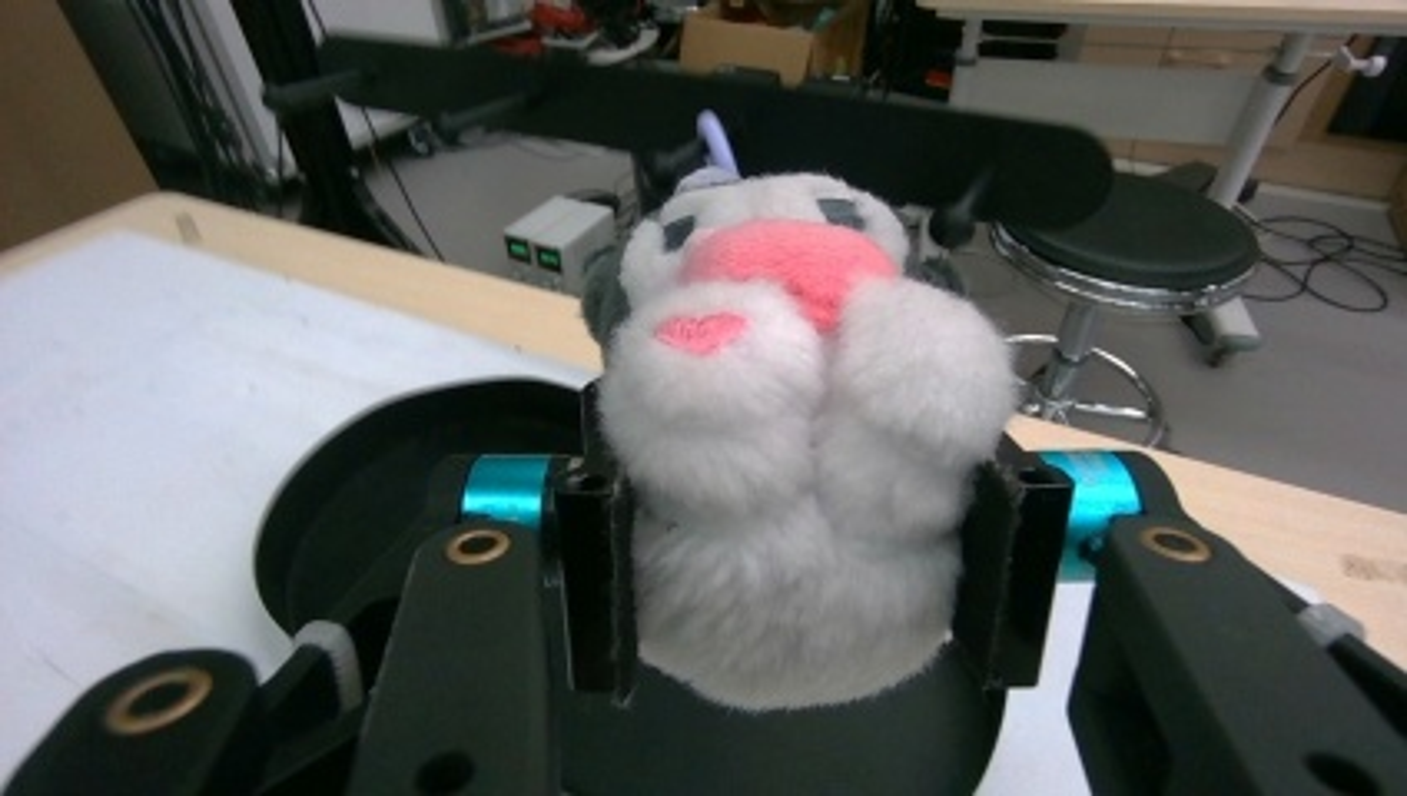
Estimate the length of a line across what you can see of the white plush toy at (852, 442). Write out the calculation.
True size ≈ 4.2 cm
Edges: (612, 442), (993, 442)
Size in the image = 993 - 612 = 381 px
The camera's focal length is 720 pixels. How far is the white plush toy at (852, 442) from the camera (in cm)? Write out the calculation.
Depth = focal length × true size / size in the image = 720 × 4.2 / 381 = 7.9 cm
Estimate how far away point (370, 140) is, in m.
2.23
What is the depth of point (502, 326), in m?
0.47
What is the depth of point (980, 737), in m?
0.23
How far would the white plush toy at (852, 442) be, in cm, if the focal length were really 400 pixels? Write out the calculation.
Depth = focal length × true size / size in the image = 400 × 4.2 / 381 = 4.4 cm
